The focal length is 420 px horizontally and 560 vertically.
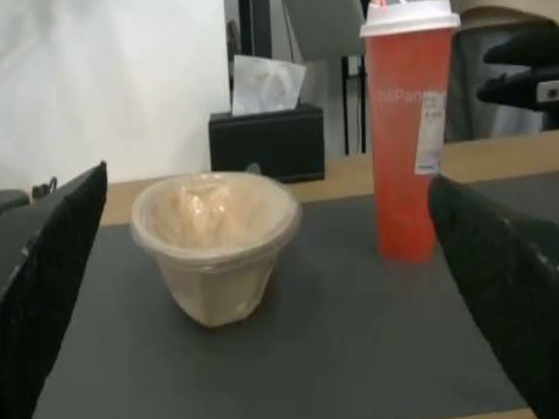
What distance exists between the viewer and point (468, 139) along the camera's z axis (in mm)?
1354

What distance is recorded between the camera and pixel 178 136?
86.4cm

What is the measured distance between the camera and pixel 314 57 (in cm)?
213.5

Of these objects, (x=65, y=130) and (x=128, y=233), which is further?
(x=65, y=130)

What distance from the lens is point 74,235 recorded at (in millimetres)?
102

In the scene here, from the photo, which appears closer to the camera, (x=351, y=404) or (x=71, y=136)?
(x=351, y=404)

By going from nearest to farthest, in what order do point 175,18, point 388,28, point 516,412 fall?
point 516,412 → point 388,28 → point 175,18

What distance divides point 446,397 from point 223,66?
27.14 inches

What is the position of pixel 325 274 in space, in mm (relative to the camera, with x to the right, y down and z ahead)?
(45, 49, 431)

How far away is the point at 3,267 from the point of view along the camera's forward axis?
79 millimetres

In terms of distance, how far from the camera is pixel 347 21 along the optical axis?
6.142ft

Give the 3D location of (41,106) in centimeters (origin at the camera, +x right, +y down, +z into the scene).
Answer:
(-50.1, -16.2, 81.9)

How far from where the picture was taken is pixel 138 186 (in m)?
0.809

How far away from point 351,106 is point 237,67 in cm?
242.9

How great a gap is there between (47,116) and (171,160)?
10.65 inches

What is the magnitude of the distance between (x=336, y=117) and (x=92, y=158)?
2.422m

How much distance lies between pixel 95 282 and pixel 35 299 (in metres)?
0.390

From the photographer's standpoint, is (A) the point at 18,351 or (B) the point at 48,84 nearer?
(A) the point at 18,351

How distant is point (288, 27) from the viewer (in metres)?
2.763

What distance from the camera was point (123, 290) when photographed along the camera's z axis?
1.388 ft

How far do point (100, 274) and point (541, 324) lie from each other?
0.449m

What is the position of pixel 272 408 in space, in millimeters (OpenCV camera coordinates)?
(-5, 98, 278)

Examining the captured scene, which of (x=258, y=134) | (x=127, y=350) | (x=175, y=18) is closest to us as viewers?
(x=127, y=350)
